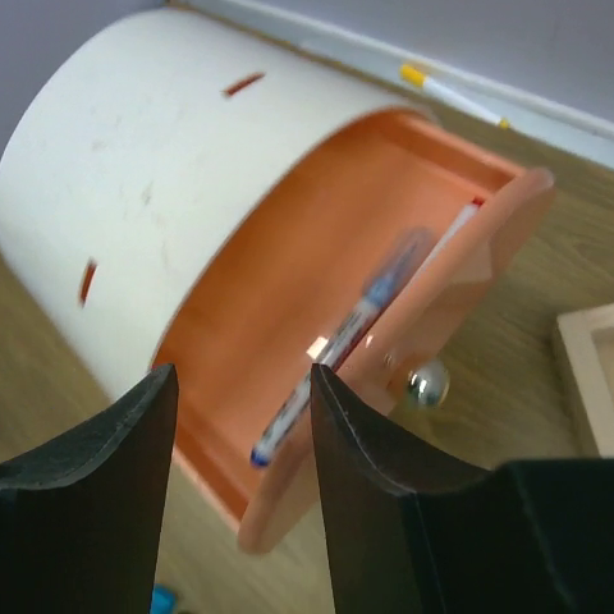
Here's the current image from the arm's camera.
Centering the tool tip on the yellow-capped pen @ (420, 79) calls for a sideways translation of 15.7 cm to the right.
